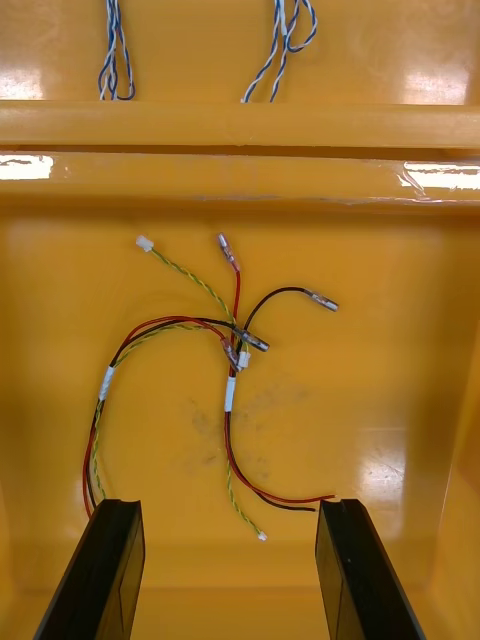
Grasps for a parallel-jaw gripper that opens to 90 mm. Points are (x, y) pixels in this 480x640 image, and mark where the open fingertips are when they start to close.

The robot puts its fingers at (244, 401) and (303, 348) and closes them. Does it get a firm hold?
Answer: No

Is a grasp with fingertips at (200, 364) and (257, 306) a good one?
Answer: Yes

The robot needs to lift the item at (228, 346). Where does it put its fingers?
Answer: [[198, 362], [267, 306]]

